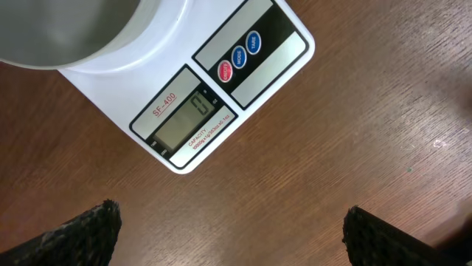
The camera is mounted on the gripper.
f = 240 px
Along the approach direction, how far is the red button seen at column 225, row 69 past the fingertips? 109 mm.
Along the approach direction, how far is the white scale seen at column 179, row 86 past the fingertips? 106 mm.
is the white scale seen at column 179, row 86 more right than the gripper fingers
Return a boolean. False
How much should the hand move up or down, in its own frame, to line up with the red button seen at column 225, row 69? 37 mm up.
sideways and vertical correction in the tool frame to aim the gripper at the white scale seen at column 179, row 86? 42 mm left; 25 mm up.
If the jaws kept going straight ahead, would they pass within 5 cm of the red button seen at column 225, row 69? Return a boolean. True
